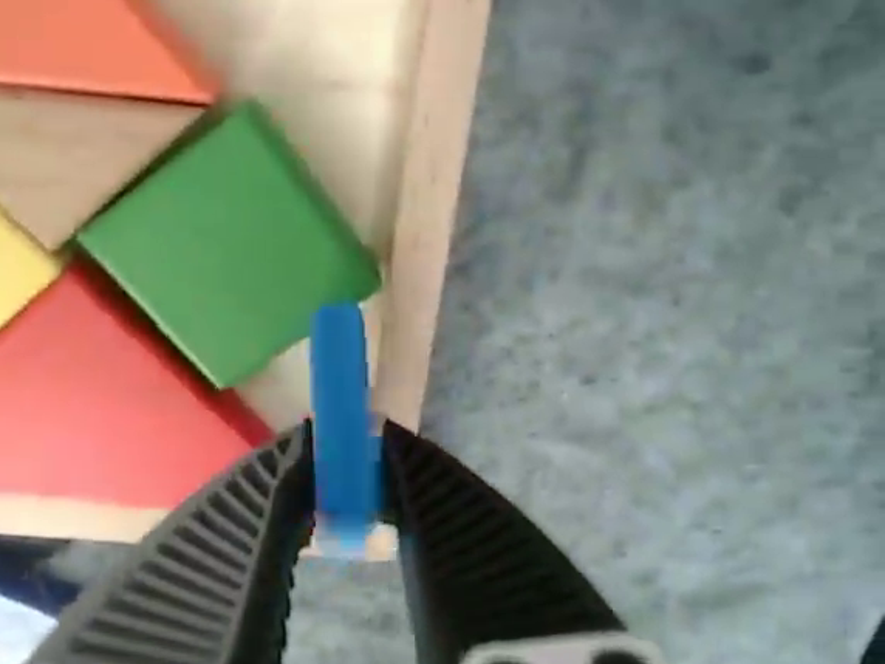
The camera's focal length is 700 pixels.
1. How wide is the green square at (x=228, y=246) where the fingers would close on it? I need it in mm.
34 millimeters
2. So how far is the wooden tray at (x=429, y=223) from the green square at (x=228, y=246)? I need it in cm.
3.2 centimeters
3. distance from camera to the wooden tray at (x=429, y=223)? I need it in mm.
111 millimeters
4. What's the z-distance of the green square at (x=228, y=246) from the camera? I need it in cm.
10.9 centimeters
